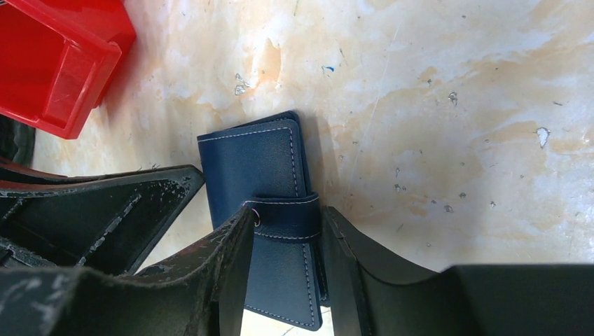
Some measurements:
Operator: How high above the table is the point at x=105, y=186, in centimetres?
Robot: 6.2 cm
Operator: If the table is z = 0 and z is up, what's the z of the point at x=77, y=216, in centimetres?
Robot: 7.4 cm
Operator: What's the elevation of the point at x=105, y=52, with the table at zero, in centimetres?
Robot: 3.1 cm
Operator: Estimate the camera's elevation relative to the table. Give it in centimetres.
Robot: 12.6 cm
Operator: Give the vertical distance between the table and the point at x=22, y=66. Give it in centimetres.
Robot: 4.4 cm
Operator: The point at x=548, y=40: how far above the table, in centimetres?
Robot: 0.0 cm
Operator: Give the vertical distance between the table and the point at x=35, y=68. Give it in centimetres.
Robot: 3.7 cm
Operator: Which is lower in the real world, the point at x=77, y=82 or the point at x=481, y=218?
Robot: The point at x=481, y=218
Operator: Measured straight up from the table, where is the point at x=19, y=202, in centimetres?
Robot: 9.3 cm
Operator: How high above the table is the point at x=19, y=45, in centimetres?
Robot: 4.2 cm
